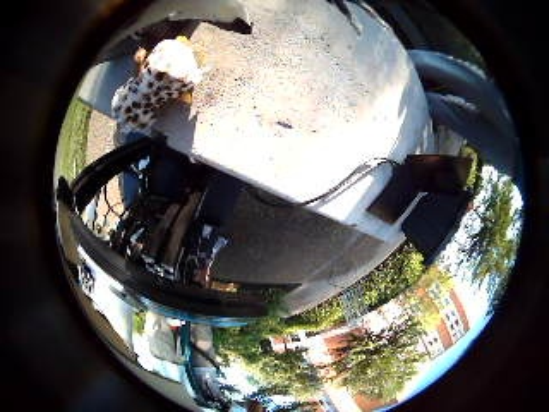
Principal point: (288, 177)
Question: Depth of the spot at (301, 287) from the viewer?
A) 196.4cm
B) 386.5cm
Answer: A)

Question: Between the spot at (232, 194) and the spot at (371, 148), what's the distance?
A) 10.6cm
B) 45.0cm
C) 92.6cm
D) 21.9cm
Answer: B)

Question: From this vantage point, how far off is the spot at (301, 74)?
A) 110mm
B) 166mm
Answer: B)

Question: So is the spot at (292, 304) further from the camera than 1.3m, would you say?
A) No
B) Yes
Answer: B)

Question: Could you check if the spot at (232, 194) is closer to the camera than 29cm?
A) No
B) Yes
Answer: A)

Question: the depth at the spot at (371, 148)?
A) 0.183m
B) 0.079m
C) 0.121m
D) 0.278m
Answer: D)

